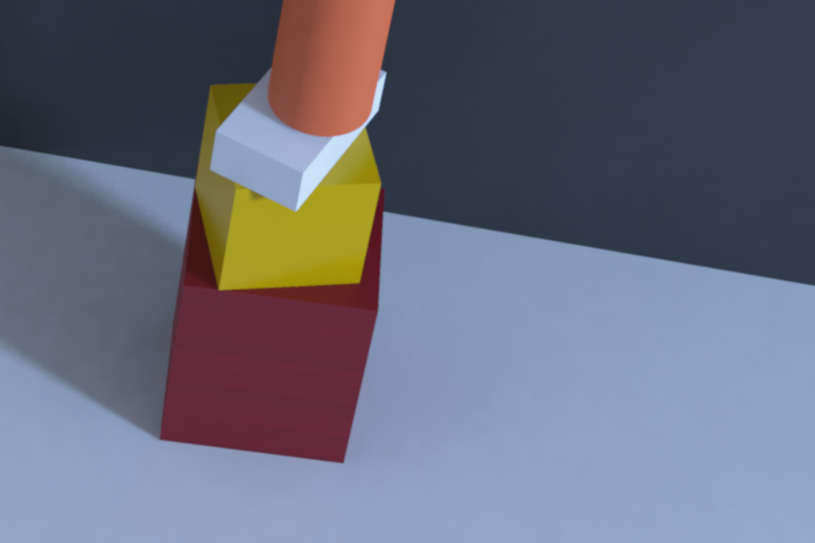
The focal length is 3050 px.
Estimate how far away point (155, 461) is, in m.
1.12
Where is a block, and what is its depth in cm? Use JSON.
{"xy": [268, 357], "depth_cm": 108.8}
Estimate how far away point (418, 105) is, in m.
1.18
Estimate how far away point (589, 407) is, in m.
1.17
